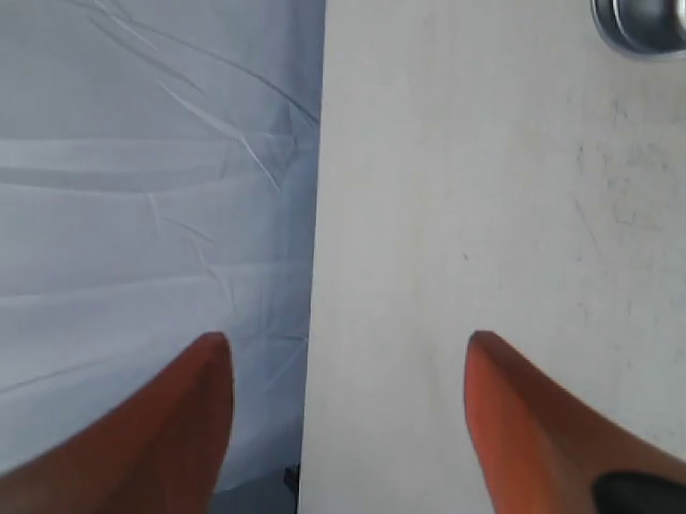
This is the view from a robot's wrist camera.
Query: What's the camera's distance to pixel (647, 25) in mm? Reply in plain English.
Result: About 257 mm from the camera.
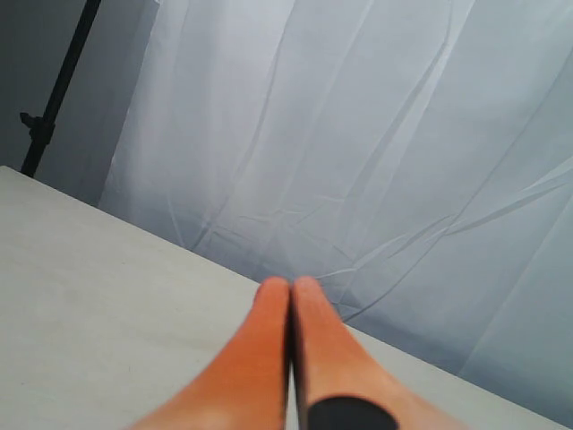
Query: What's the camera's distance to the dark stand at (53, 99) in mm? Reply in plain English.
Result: About 707 mm from the camera.
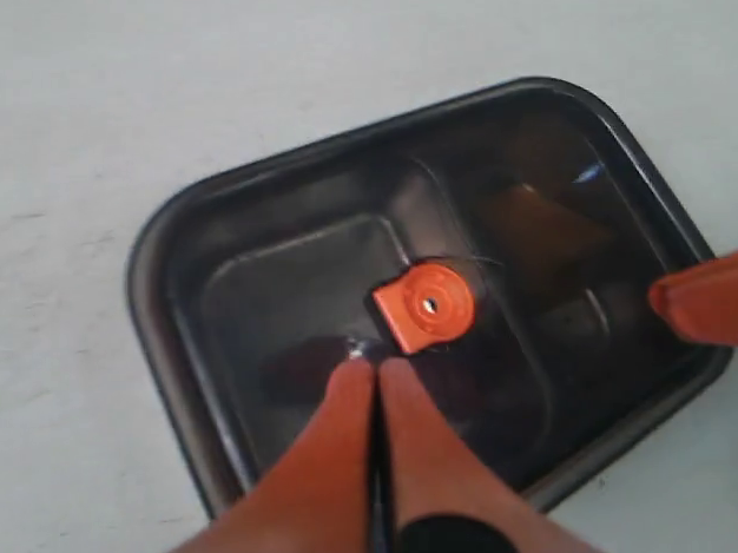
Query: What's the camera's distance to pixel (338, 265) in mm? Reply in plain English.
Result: About 280 mm from the camera.
